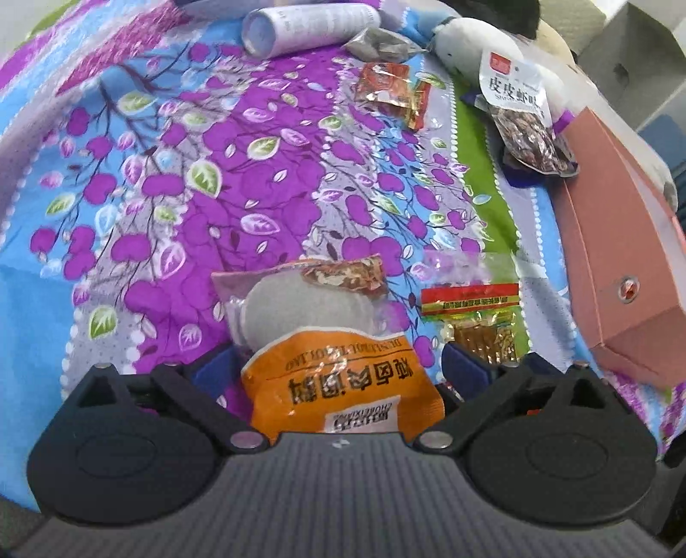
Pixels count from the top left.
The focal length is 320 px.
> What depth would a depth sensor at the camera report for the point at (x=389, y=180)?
0.238 metres.
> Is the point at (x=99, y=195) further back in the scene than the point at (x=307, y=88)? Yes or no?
No.
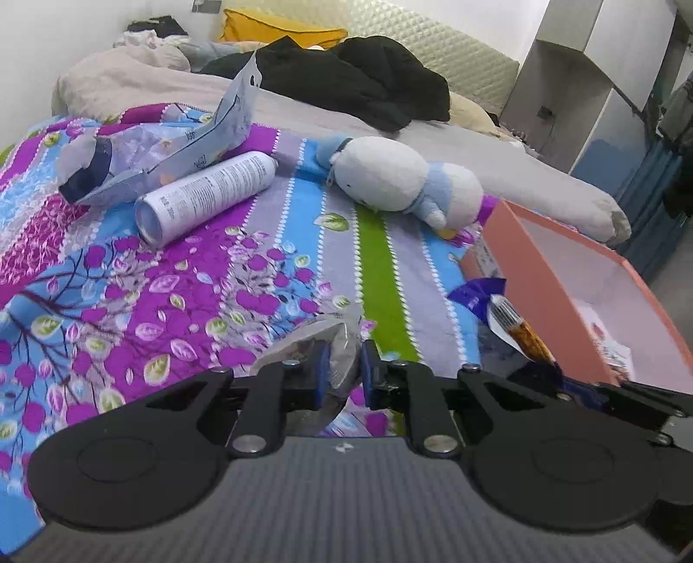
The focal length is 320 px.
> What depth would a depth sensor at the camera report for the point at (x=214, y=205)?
0.340 metres.
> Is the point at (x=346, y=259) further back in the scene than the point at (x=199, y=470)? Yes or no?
Yes.
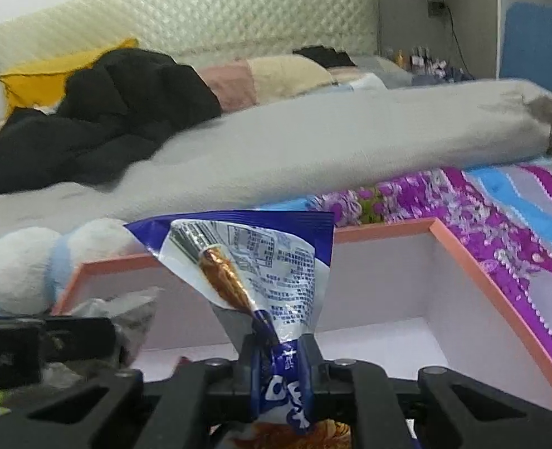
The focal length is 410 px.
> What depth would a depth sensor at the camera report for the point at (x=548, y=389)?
0.195 metres.
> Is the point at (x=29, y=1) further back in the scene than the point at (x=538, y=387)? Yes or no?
Yes.
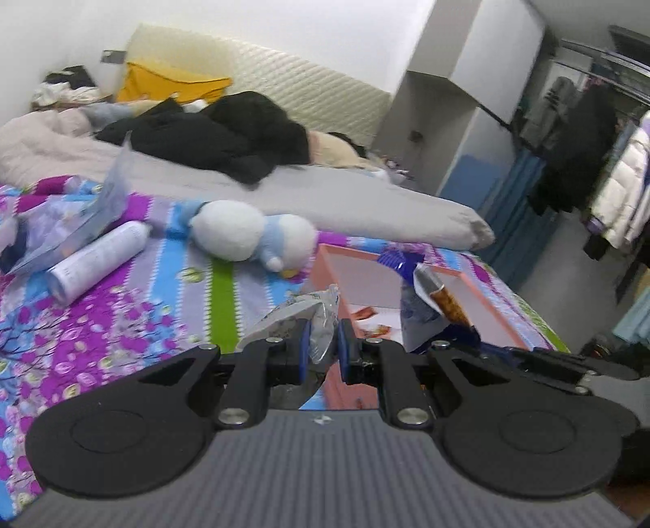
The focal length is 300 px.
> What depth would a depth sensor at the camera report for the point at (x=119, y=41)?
1.211 metres.
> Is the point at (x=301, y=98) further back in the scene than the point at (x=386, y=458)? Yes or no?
Yes.
